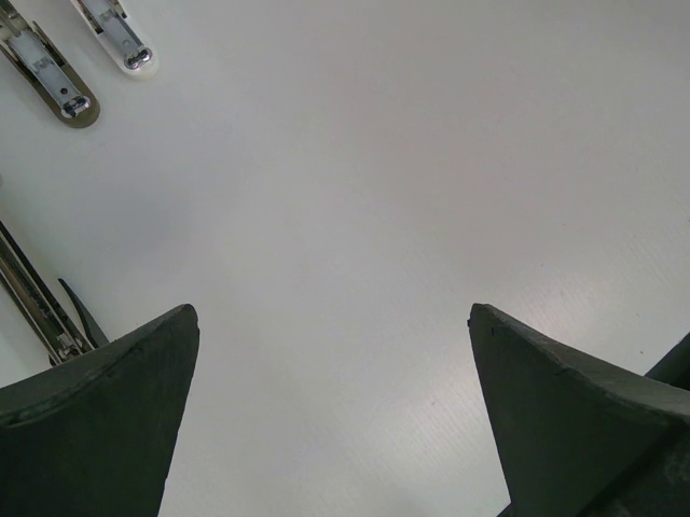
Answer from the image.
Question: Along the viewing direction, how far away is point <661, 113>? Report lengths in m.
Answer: Looks like 0.389 m.

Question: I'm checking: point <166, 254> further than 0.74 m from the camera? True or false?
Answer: false

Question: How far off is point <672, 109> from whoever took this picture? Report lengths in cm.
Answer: 39.1 cm from the camera.

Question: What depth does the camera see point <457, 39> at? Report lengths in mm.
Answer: 362 mm, roughly.

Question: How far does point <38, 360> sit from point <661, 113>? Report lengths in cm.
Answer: Close to 50.6 cm.

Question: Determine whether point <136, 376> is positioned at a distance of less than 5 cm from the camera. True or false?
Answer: false

